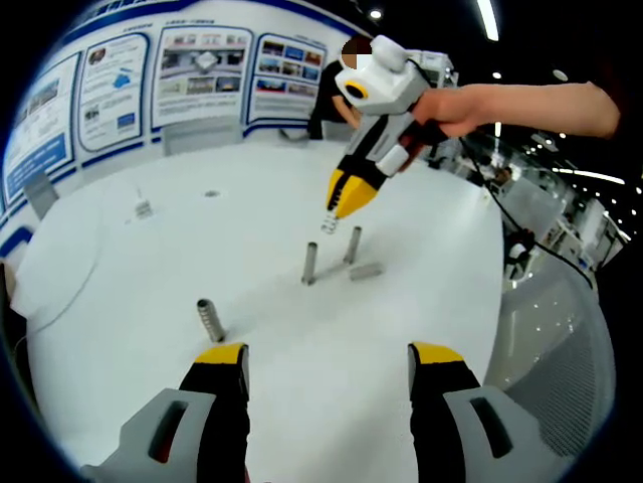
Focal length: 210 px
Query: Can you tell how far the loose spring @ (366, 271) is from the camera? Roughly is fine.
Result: 29 centimeters
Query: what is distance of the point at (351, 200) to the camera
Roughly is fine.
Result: 21 centimeters
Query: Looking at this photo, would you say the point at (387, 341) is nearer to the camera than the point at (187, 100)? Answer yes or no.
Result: Yes
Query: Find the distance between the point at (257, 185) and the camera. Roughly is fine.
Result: 50 centimeters
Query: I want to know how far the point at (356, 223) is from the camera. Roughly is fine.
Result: 41 centimeters
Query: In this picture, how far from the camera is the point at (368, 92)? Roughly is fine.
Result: 16 centimeters
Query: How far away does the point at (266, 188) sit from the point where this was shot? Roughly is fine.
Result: 49 centimeters
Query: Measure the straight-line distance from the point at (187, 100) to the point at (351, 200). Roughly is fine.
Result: 211 centimeters
